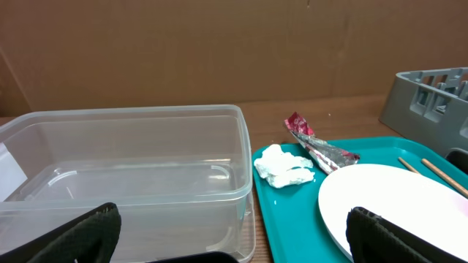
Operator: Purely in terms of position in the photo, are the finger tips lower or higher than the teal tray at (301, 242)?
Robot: Higher.
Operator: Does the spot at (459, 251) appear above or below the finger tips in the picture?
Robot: Below.
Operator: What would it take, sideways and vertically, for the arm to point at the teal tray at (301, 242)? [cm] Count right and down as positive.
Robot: (+7.6, +15.8)
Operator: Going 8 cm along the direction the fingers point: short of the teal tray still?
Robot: Yes.
